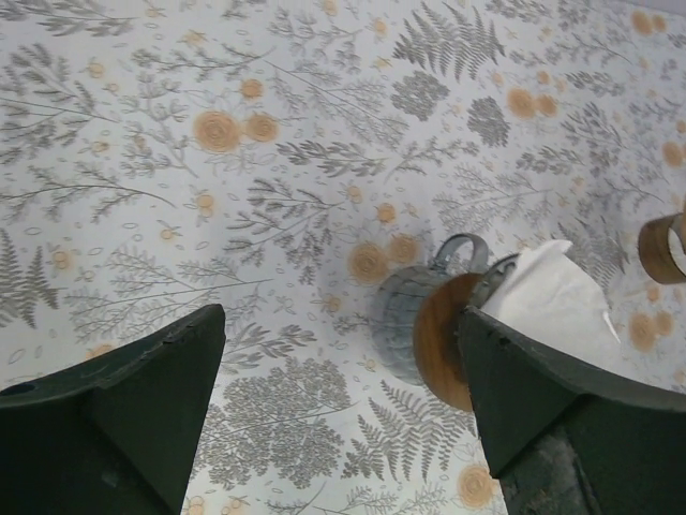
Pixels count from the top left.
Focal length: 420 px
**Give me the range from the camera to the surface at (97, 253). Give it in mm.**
325 mm

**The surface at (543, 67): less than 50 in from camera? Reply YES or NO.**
YES

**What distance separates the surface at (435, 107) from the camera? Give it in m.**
0.457 m

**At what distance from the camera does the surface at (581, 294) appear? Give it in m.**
0.239 m

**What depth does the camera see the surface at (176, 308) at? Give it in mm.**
338 mm

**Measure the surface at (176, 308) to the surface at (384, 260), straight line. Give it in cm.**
19.2 cm

